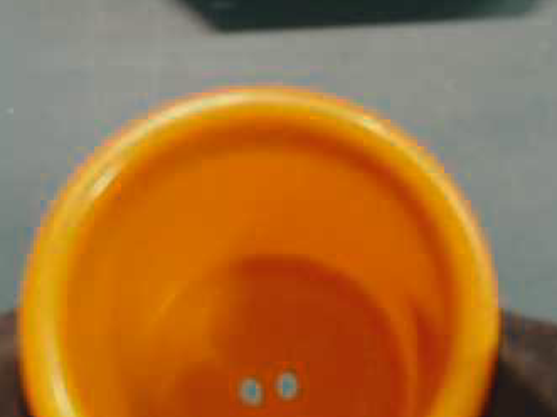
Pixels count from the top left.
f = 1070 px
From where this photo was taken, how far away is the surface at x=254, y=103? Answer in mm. About 131 mm from the camera.
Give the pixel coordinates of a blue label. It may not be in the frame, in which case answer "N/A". N/A
